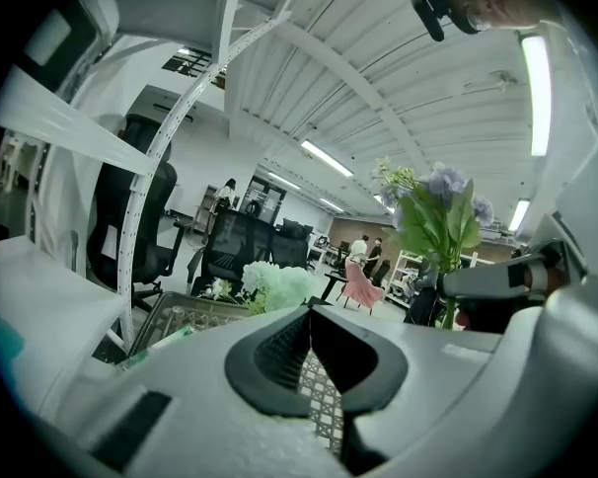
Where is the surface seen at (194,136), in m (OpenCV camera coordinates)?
(-2.740, -2.615, 2.993)

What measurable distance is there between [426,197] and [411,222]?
41 millimetres

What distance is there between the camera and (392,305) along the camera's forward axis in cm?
353.4

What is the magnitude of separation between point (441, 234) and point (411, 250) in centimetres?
3.8

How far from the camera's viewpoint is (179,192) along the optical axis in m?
3.166

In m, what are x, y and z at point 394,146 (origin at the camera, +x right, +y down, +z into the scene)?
(1.568, -1.542, 1.956)

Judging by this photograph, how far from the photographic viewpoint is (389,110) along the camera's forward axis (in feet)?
4.346

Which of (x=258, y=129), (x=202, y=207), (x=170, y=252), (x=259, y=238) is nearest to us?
(x=170, y=252)

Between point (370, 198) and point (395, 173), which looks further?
point (370, 198)

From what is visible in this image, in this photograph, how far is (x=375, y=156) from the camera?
95.94 inches

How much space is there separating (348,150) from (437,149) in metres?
1.628

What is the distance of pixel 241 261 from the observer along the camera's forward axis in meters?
1.110

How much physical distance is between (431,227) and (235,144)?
4.733 metres

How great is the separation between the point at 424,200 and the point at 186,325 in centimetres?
57.7

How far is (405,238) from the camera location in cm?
14.8

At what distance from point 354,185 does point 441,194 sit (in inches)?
164.54

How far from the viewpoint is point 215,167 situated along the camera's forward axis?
3.498 metres

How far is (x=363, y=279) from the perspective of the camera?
7.197 feet

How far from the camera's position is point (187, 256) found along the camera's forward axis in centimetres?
229.3

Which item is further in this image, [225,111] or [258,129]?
[258,129]

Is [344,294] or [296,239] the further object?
[344,294]

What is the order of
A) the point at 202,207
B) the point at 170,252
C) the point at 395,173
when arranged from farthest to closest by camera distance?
1. the point at 202,207
2. the point at 170,252
3. the point at 395,173

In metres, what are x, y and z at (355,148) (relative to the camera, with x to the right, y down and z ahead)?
(1.077, -1.748, 2.483)
